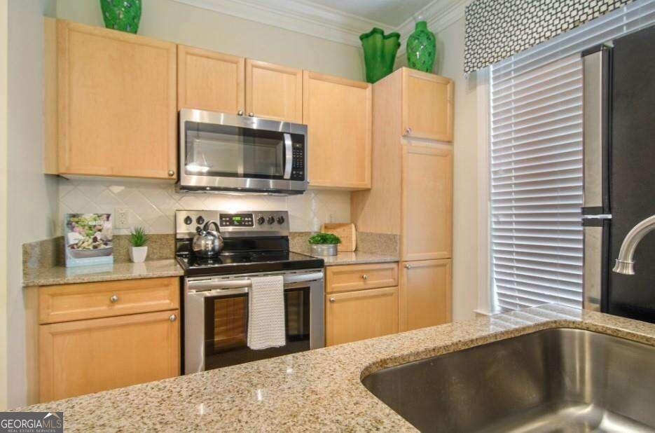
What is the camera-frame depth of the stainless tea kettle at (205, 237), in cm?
226.0
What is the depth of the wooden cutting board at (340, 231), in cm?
287.9
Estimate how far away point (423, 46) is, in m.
2.580
